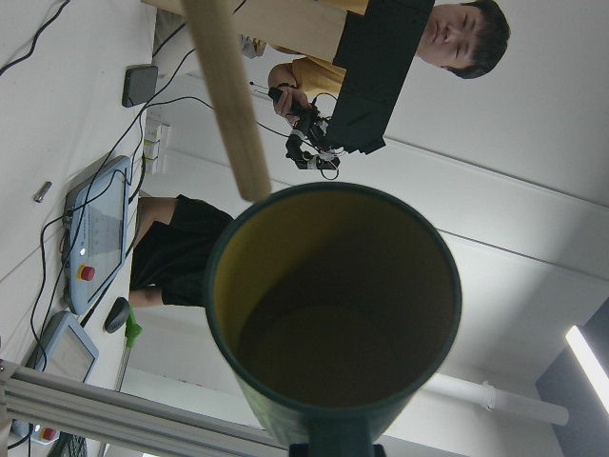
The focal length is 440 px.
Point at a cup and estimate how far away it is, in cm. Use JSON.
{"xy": [339, 364], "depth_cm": 18.6}
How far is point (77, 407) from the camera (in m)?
0.503
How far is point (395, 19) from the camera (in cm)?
85.0
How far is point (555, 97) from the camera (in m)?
2.180
